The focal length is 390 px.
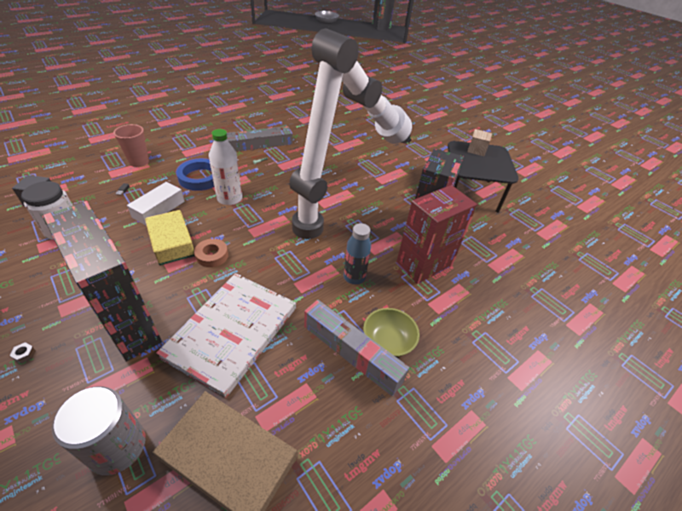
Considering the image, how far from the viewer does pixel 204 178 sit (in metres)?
0.94

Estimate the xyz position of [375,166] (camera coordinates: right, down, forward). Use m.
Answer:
(0.095, -0.244, 1.079)

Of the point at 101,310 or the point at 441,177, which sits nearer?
the point at 101,310

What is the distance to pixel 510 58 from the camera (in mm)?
1778

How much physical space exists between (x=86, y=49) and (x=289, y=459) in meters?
1.69

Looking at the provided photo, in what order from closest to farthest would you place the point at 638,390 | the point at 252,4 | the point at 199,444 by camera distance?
the point at 199,444 < the point at 638,390 < the point at 252,4

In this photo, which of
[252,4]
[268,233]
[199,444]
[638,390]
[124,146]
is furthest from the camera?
[252,4]

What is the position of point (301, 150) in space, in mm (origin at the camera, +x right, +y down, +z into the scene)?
(-112, -297, 1109)

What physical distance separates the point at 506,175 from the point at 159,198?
2.578ft

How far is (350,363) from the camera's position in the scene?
2.148ft

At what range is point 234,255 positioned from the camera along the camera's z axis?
0.81 meters

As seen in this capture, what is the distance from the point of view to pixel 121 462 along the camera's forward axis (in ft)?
1.66

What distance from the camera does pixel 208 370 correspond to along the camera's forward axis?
61.3cm

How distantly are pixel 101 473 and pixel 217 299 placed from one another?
0.30 m

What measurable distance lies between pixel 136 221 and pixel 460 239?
688 mm

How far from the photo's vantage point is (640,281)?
84.3 cm

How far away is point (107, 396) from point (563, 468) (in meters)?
0.63

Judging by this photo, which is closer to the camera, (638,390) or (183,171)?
(638,390)

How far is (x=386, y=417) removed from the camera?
598 millimetres

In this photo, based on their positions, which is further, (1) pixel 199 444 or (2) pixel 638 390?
(2) pixel 638 390

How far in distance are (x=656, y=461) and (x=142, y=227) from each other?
1001 mm

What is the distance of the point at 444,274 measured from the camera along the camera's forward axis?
2.673 ft

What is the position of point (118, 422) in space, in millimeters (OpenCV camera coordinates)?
(-265, 198, 467)
